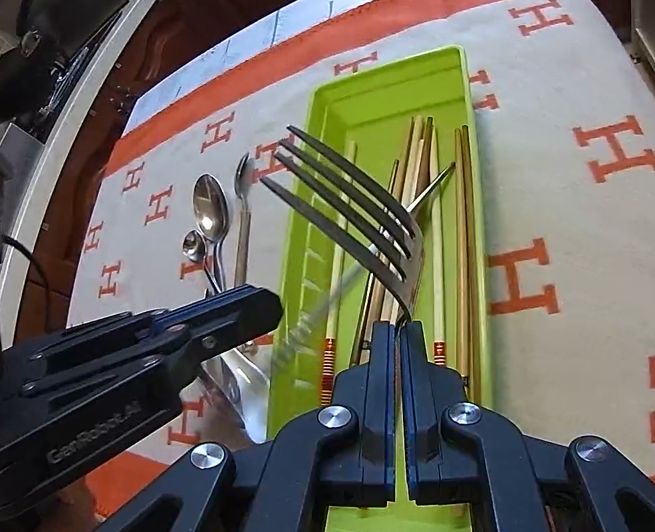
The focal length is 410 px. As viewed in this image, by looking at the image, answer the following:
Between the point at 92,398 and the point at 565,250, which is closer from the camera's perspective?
the point at 92,398

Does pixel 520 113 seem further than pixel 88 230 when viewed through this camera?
No

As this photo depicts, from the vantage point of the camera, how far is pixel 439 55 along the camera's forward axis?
0.242 m

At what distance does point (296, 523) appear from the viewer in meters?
0.056

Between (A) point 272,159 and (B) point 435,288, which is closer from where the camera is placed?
(B) point 435,288

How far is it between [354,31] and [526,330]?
33.8cm

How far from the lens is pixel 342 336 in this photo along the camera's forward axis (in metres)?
0.254

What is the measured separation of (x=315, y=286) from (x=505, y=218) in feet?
0.407

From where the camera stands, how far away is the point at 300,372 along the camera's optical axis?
0.233 m

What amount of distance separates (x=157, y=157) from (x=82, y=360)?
40.3 centimetres

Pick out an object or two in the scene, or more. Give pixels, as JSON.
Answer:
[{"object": "black cable", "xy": [36, 263]}]

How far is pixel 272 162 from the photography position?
0.357m

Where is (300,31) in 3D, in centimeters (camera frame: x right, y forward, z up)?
(-4.1, 43.5, 28.0)

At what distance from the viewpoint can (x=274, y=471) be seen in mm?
68

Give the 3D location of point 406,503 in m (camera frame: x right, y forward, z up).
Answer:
(0.038, 0.196, -0.133)

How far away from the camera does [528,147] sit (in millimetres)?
230

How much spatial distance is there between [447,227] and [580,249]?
83mm

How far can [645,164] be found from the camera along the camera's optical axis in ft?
0.600
